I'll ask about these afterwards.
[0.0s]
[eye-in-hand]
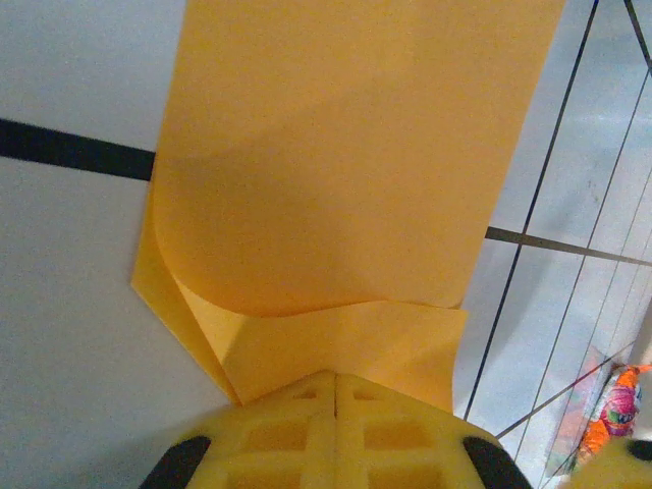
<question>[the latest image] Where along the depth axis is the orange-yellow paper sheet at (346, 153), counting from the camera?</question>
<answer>7.8 centimetres</answer>
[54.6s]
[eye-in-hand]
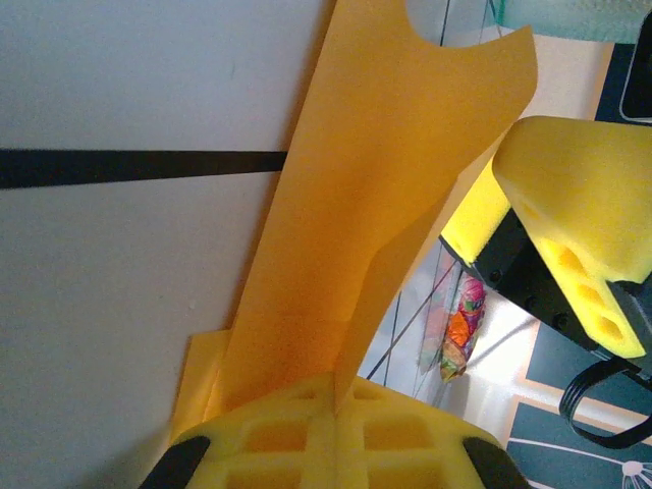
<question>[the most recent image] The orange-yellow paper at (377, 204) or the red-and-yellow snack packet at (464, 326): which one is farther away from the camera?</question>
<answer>the red-and-yellow snack packet</answer>
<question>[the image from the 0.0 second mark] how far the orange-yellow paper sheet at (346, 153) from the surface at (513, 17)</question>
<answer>6.8 centimetres</answer>
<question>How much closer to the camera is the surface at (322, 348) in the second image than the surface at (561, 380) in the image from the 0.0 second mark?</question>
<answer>17.8 centimetres</answer>
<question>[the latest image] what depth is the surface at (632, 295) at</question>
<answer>8.0 centimetres</answer>
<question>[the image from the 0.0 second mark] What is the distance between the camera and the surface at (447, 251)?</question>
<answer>11.4 centimetres</answer>
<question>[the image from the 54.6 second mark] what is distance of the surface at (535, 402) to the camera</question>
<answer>64.1 centimetres</answer>
